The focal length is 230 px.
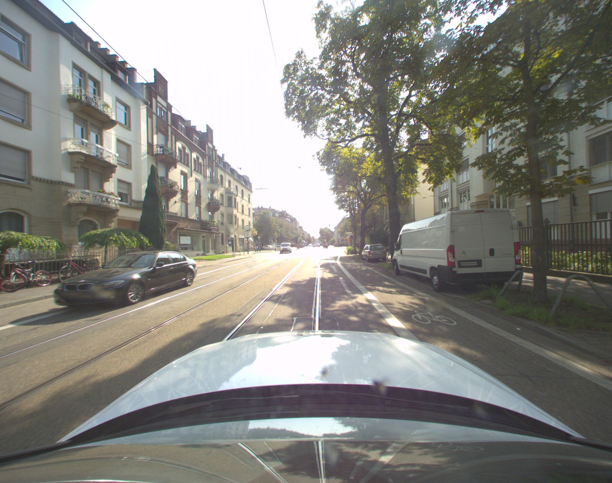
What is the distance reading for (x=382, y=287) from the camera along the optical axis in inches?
319

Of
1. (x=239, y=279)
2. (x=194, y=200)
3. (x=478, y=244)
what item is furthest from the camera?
(x=194, y=200)

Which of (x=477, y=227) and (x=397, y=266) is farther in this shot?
(x=397, y=266)

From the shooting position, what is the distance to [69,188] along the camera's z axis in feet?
53.6

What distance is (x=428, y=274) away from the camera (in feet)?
26.2

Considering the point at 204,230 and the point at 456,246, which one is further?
the point at 204,230

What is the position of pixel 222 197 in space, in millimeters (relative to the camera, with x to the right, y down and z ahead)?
(-15021, -7762, 42604)

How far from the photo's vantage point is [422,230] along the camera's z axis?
8397mm

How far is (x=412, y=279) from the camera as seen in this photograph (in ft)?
32.1

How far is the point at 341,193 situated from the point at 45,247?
2482 cm

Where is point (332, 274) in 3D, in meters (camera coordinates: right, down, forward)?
(1.34, 1.61, 11.60)

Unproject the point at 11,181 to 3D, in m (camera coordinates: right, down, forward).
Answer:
(-16.80, -3.41, 13.87)

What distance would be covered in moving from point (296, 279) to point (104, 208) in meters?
16.7

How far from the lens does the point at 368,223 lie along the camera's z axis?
38.6m

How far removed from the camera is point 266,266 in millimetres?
16874

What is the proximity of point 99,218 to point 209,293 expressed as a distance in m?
17.1

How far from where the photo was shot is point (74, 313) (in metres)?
5.83

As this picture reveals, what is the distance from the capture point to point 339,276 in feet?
35.5

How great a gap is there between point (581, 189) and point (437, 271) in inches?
511

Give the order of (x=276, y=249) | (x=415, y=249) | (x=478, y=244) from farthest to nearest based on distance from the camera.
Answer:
(x=276, y=249)
(x=415, y=249)
(x=478, y=244)

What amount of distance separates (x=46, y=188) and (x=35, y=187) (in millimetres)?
528

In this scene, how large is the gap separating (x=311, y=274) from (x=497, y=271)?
7.52 m

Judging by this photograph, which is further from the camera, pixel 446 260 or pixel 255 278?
pixel 255 278
